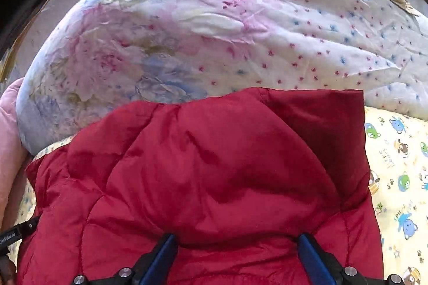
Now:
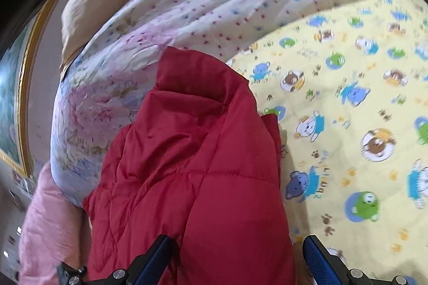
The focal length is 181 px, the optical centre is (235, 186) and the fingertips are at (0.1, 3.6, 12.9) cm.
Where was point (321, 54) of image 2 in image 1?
[396, 169]
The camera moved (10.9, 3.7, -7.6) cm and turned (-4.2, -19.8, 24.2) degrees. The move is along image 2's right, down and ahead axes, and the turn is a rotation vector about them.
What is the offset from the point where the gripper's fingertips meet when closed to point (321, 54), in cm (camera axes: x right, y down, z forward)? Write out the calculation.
Match in image 1: (396, 169)
Lens distortion: too large to triangulate
Depth: about 15.5 cm
Right of the camera: about 10.4 cm
Down from the camera: about -15.8 cm
From the fingertips = (right, down, depth) - fingertips = (10.4, -15.8, 15.5) - (0.1, 3.6, 12.9) = (10.3, -19.4, 2.6) cm
Would the fingertips close on that exact spot? no
